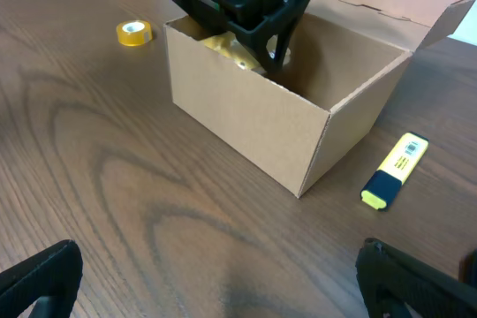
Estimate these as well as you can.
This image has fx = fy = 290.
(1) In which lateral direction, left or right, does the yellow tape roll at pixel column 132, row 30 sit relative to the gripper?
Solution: left
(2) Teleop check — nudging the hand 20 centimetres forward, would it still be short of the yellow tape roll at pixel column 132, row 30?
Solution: yes
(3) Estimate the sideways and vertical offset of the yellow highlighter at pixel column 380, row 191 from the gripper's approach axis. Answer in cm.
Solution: 14.5 centimetres right, 6.1 centimetres down
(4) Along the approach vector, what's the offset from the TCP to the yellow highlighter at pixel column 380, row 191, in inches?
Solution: 5.8 inches
